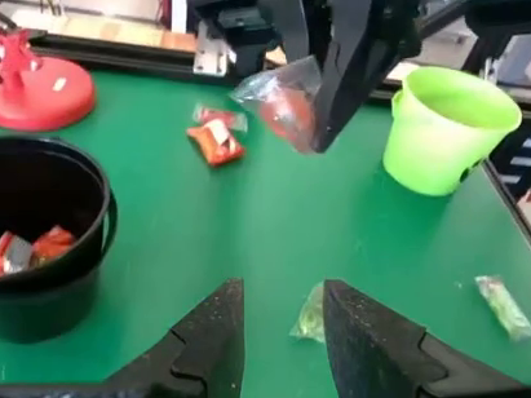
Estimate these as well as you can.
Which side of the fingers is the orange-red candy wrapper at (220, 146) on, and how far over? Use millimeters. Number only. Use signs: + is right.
-47
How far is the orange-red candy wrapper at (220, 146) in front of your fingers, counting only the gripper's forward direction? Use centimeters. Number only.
43.6
